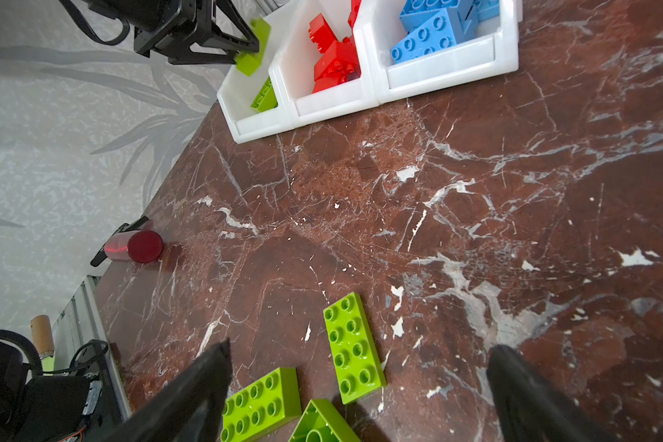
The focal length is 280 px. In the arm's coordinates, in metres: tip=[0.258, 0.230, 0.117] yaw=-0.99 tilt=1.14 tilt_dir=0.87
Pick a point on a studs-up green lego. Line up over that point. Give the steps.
Studs-up green lego: at (353, 349)
Where the gripper would land: (443, 373)
Gap right in the picture ~ -0.057 m
Gap up in the picture ~ 0.015 m
Picture right, in the arm's axes = (cos(yaw), sin(yaw)) = (cos(-0.99), sin(-0.99)) = (0.549, -0.836)
Picture up, in the arm's axes = (-sin(yaw), cos(yaw)) = (0.836, 0.549)
Move = gap right * picture right + gap up * picture up = -0.057 * (0.549, -0.836) + 0.015 * (0.836, 0.549) = (-0.019, 0.056) m
Goal = tip + move = (0.258, 0.230) + (-0.019, 0.056) = (0.239, 0.286) m
Distance to move = sqrt((-0.019)**2 + 0.056**2) = 0.059 m
Already lined up (within 0.02 m)? 0.059 >= 0.02, so no
